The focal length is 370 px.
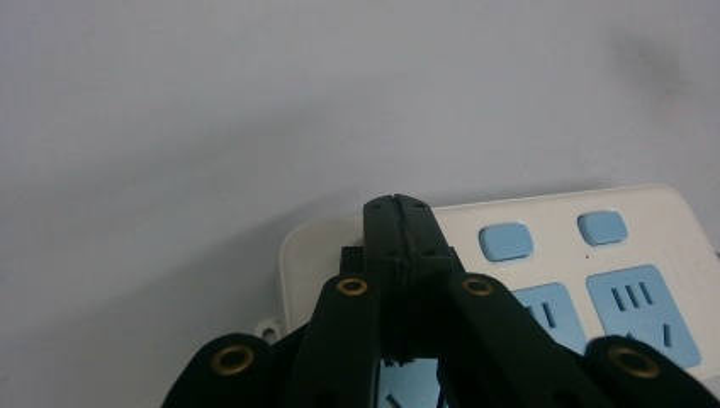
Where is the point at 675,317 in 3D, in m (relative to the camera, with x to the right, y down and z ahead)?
(0.110, 0.039, 0.127)

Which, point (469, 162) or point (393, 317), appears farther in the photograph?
point (469, 162)

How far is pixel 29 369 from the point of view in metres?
0.110

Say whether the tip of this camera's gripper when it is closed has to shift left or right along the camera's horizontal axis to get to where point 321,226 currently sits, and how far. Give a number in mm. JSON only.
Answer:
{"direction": "left", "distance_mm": 20}

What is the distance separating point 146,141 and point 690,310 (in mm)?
210

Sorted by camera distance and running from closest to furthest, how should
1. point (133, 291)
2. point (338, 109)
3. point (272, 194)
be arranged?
point (133, 291) → point (272, 194) → point (338, 109)

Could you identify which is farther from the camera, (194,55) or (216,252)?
(194,55)

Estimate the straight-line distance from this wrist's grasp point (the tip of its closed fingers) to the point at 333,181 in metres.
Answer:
0.047

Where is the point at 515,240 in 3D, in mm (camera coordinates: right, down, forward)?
(52, 12, 124)

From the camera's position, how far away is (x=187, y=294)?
0.412ft

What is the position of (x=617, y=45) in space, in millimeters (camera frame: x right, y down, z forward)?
(161, -100, 230)

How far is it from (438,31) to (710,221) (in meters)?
0.174

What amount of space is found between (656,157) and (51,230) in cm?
27.9

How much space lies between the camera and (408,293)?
79 mm

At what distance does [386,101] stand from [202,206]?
9.4 centimetres

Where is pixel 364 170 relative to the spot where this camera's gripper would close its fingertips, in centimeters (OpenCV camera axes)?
(-0.8, -2.2, 4.4)

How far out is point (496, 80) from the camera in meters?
0.194

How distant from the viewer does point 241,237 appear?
137 mm

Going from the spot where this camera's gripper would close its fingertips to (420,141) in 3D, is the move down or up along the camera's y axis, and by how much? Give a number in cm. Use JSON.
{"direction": "up", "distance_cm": 3.6}

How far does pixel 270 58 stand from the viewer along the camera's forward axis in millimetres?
169

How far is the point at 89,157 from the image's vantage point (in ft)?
0.444

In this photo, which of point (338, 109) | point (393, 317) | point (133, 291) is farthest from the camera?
point (338, 109)

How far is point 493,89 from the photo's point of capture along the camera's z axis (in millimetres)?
192

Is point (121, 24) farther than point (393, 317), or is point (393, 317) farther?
point (121, 24)

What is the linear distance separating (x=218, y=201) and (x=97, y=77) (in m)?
0.073

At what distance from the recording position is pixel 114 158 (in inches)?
5.40

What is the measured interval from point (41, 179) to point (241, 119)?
73mm
